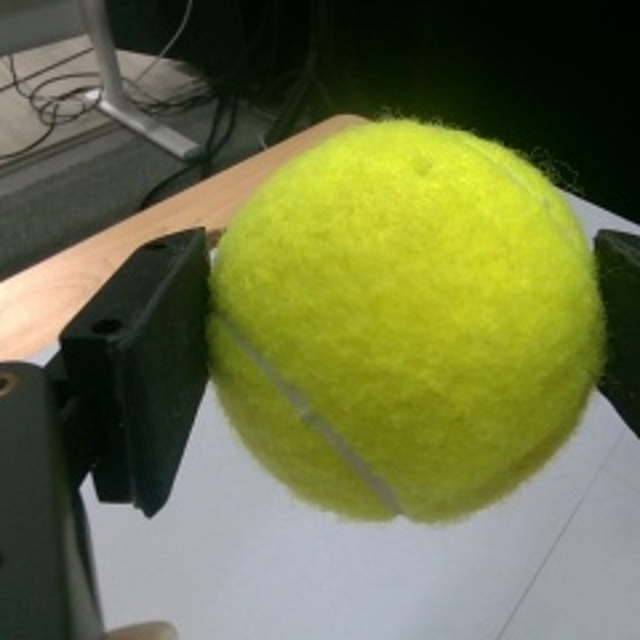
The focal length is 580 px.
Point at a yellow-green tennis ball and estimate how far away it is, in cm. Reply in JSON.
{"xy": [406, 337], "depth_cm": 6.5}
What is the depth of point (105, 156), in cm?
174.3
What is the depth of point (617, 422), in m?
0.354
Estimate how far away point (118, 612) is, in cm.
25.7
